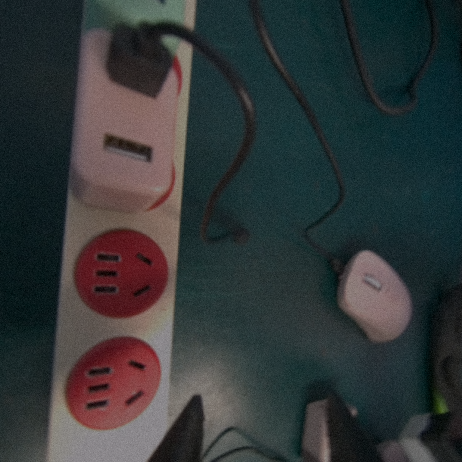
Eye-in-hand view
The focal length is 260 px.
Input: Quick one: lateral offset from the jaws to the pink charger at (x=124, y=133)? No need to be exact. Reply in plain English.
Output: Roughly 4 centimetres to the left for the pink charger at (x=124, y=133).
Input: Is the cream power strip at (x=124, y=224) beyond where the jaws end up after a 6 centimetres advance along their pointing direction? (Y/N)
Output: N
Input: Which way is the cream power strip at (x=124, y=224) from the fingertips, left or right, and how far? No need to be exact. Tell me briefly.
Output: Roughly 6 centimetres to the left.
